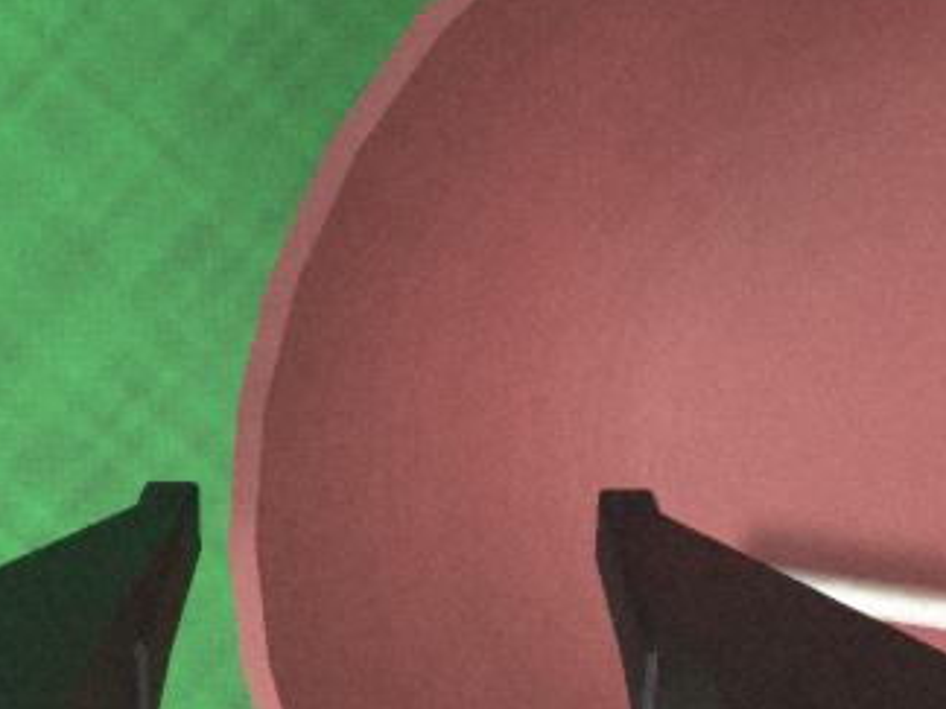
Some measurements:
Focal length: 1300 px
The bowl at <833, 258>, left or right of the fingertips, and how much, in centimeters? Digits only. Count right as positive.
5.9
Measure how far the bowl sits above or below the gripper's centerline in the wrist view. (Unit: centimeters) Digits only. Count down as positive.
-1.9
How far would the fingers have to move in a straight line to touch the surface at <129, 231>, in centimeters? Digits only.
6.3
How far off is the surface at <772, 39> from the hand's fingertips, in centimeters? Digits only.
7.7
